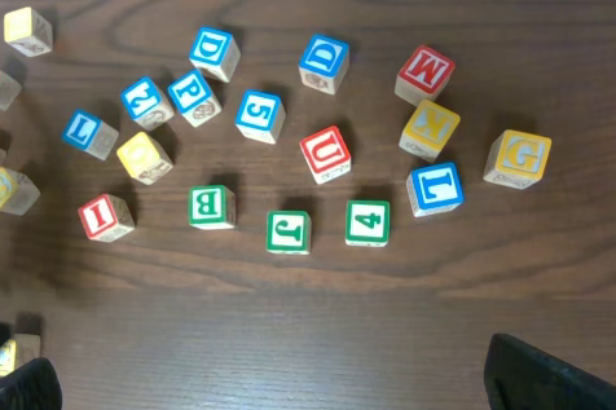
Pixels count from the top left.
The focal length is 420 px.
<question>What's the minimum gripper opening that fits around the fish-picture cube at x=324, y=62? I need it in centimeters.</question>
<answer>3.6</answer>
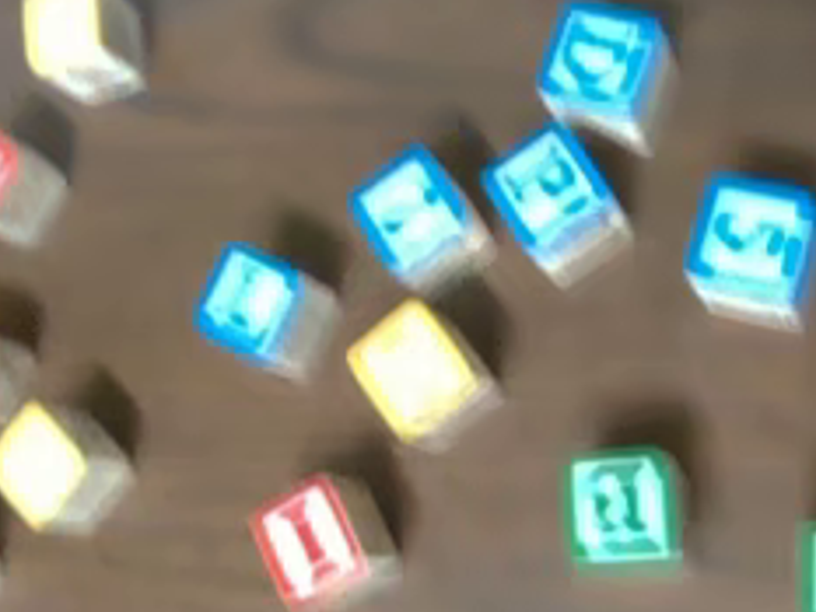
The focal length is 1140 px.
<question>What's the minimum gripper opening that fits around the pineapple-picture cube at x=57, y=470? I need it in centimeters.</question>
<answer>4.5</answer>
